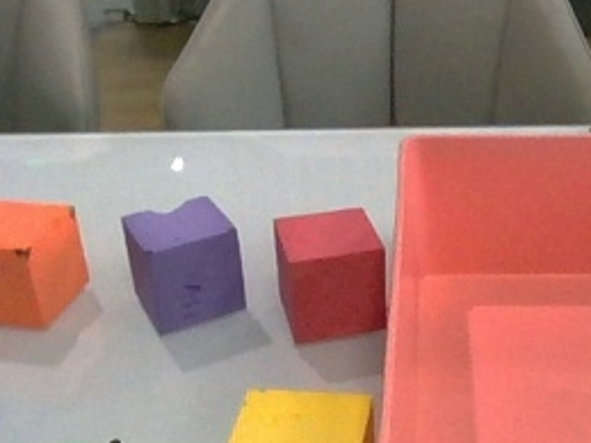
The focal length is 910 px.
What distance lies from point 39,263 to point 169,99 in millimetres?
418

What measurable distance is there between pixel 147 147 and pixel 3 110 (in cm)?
31.5

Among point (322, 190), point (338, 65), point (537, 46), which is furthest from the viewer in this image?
point (338, 65)

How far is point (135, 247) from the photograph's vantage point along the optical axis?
1.932ft

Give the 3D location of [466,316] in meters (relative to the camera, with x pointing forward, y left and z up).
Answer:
(0.581, -0.111, -0.062)

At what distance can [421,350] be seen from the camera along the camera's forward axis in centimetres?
55.4

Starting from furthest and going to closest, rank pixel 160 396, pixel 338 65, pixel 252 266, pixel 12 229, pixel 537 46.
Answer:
pixel 338 65
pixel 537 46
pixel 252 266
pixel 12 229
pixel 160 396

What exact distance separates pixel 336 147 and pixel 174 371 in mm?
350

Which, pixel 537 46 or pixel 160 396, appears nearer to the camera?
pixel 160 396

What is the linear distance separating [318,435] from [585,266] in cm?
29.0

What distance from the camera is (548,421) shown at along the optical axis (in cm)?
48.6

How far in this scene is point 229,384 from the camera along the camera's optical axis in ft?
1.788

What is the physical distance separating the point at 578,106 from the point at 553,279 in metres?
0.389

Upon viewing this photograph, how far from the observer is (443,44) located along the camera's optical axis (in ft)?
3.415

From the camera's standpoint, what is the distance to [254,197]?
76.8 centimetres

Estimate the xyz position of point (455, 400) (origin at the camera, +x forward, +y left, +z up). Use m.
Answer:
(0.509, -0.091, -0.102)

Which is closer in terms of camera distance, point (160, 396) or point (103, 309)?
point (160, 396)

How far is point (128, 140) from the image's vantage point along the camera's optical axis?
900 millimetres

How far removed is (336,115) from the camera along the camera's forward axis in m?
1.082

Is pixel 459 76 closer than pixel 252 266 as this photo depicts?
No

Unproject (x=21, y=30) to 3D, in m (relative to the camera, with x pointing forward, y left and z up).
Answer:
(1.075, 0.307, 0.215)

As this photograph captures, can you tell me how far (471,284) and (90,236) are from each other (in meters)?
0.300

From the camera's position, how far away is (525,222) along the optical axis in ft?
1.973
